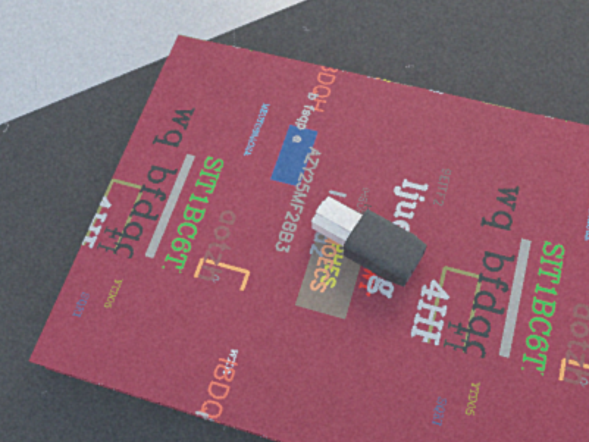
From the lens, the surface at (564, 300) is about 22.6 cm away.
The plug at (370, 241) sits 22.6 cm from the camera.
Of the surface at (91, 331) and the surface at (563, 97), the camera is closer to the surface at (91, 331).
